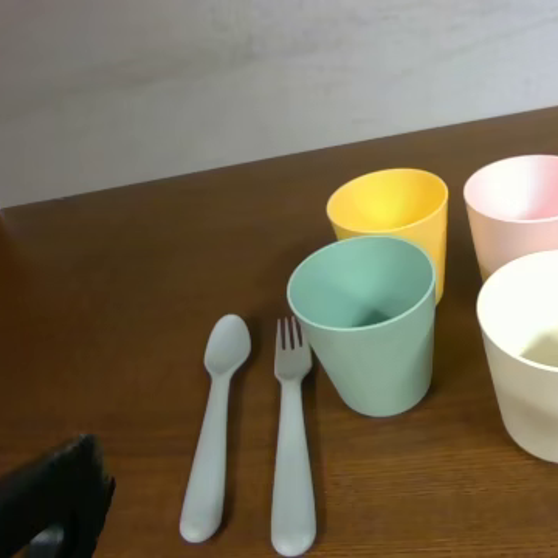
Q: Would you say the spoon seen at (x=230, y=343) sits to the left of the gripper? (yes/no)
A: yes
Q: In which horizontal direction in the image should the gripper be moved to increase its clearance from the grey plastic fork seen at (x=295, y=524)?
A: right
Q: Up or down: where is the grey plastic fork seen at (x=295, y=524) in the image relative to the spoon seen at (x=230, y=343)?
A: down
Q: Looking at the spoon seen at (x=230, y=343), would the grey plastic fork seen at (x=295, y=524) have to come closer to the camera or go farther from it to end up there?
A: farther
